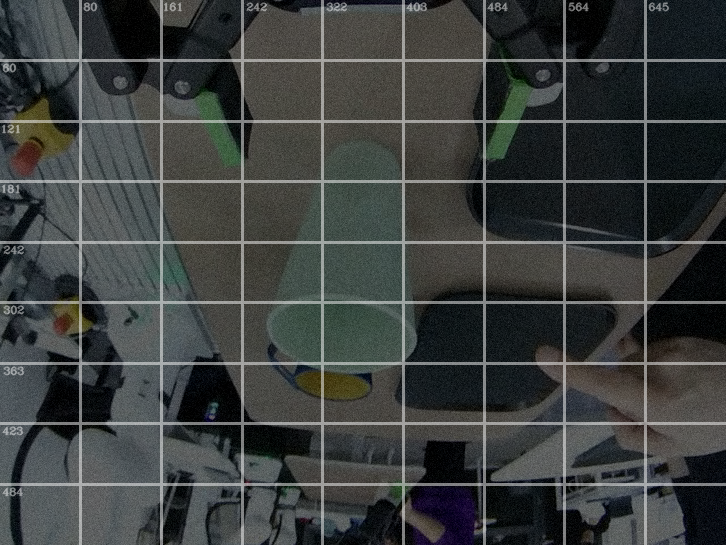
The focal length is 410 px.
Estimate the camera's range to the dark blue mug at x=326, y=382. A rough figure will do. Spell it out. four hundred twenty-five millimetres
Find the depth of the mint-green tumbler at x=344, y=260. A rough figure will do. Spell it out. two hundred eighteen millimetres
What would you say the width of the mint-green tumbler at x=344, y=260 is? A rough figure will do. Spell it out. seventy-four millimetres
